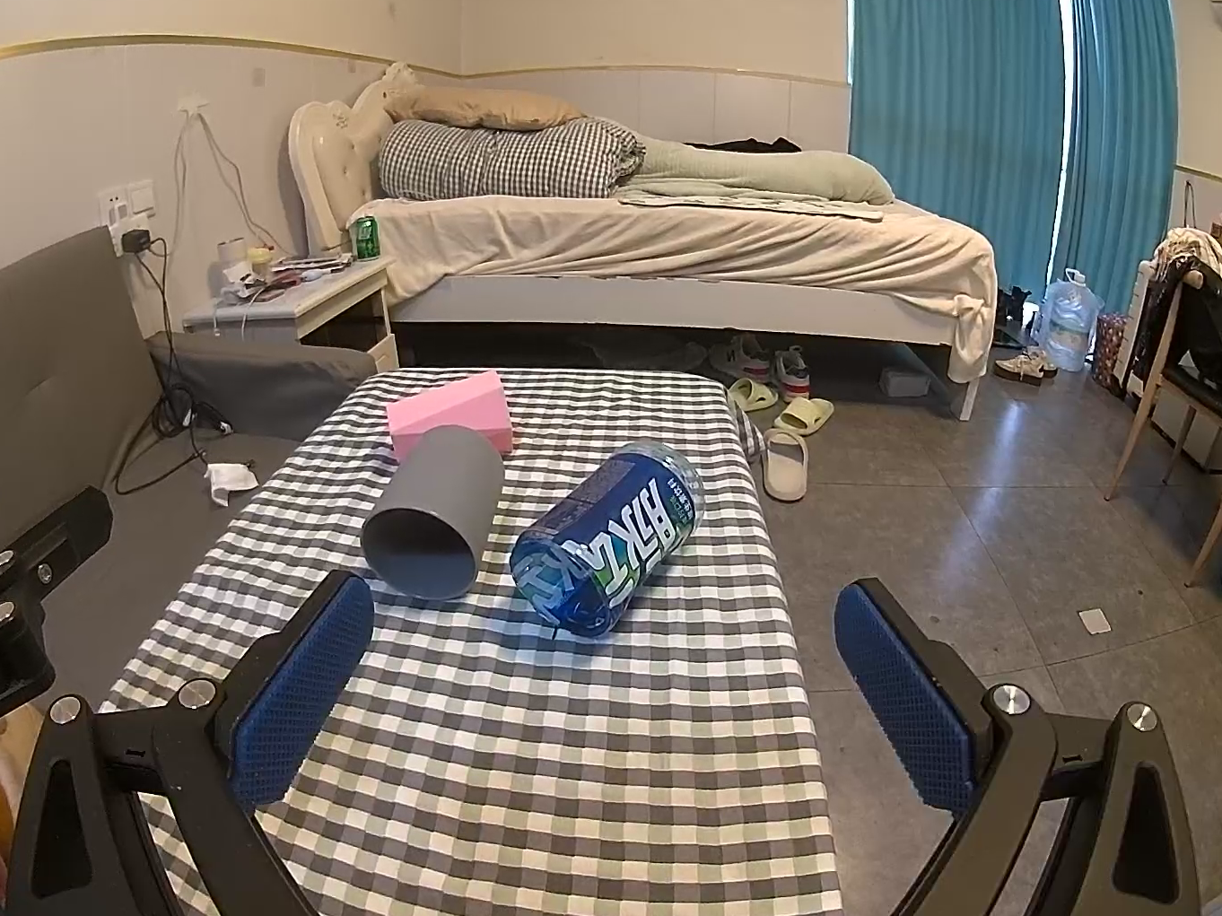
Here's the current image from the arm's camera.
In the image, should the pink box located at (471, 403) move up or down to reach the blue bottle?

Down

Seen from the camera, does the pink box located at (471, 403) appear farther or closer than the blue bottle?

Farther

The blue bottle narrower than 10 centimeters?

Yes

